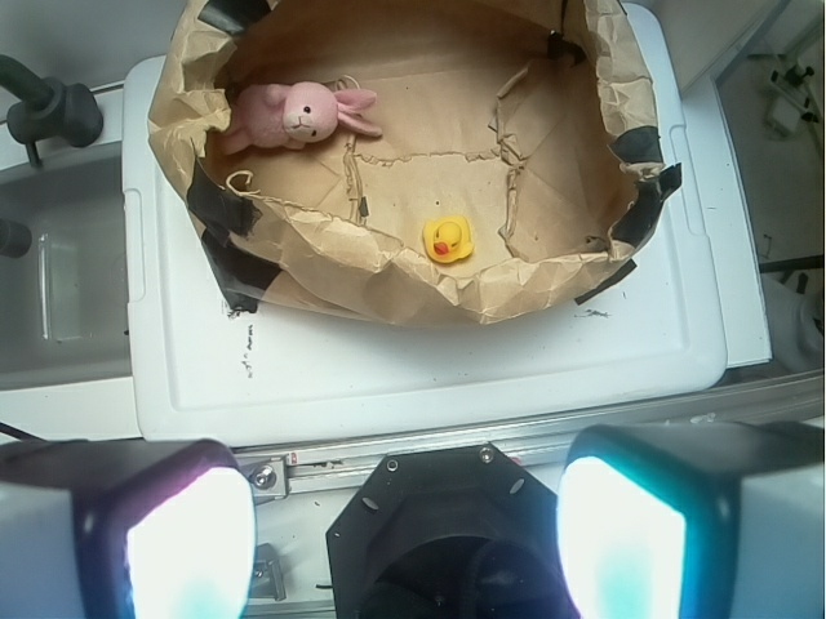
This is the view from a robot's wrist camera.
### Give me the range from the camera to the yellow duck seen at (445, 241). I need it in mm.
275 mm or so.

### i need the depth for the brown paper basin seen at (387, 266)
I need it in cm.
Approximately 18.7 cm.

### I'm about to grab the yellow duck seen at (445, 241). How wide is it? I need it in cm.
3.2 cm wide.

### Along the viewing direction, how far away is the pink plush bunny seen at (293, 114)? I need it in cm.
I'd estimate 26.7 cm.

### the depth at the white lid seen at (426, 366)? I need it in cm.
Looks like 28.6 cm.

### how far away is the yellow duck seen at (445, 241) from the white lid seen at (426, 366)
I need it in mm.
Just about 84 mm.

